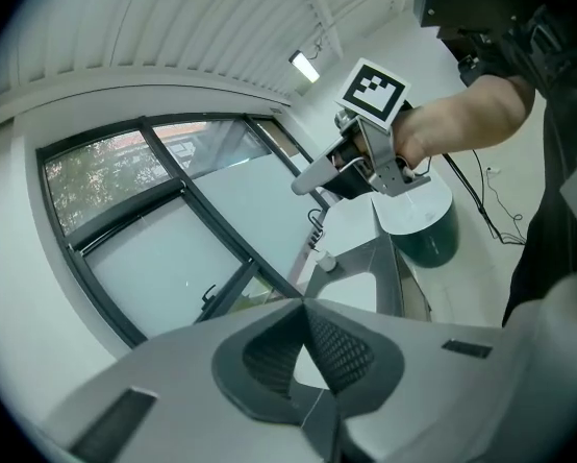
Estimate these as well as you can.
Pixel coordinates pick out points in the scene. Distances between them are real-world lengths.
| Euclidean distance the point at column 254, row 153 to the point at column 218, row 106 | 96 centimetres |
| the point at column 254, row 153 z-depth | 229 centimetres |
| the point at column 324, row 74 z distance from camera | 292 centimetres |
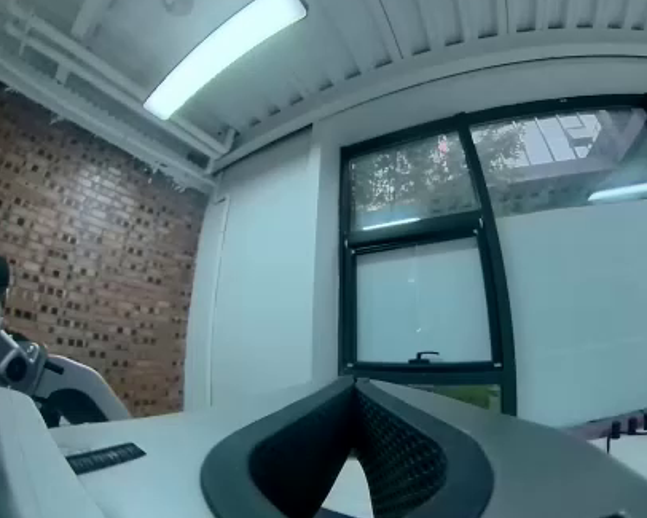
| Euclidean distance the point at column 572, row 184 to the point at column 525, row 134 | 55 centimetres |
| the point at column 203, row 278 z-depth | 240 centimetres |
| the point at column 572, row 184 z distance from camera | 114 centimetres |
